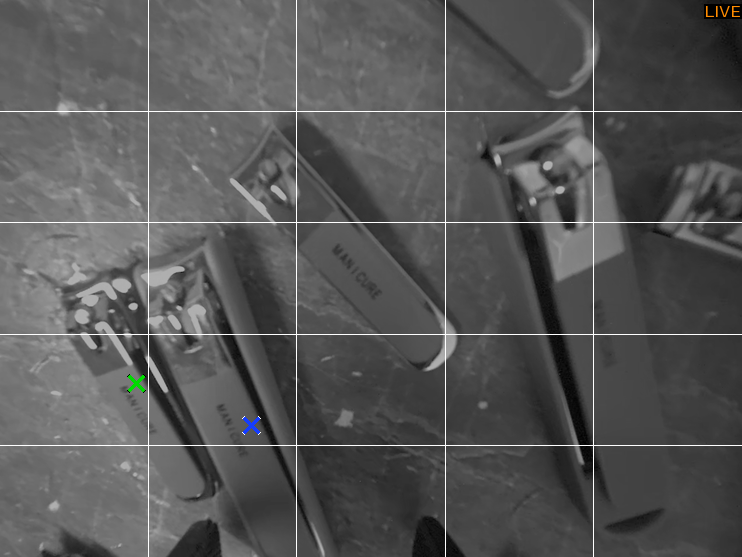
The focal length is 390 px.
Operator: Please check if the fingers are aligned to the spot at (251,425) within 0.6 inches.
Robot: Nope
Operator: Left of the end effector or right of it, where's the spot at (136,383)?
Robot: left
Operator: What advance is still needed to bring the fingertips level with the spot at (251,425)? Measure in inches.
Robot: 0.4
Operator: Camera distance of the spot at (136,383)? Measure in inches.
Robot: 3.6
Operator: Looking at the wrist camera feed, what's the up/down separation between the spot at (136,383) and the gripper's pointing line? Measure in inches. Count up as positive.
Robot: 1.4
